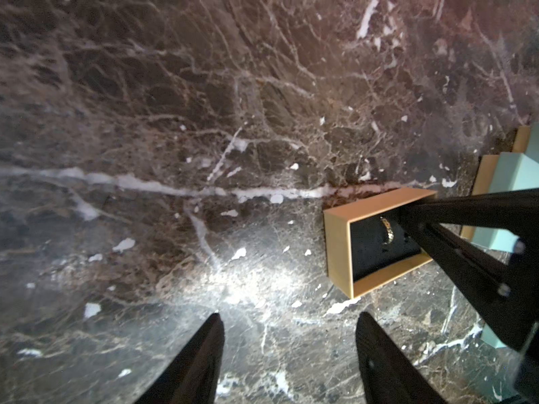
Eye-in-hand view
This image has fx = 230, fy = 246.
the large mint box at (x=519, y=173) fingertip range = 22.7 cm
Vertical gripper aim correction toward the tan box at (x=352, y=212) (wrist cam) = Up
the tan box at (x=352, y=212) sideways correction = Right by 3.9 cm
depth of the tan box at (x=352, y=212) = 13.6 cm
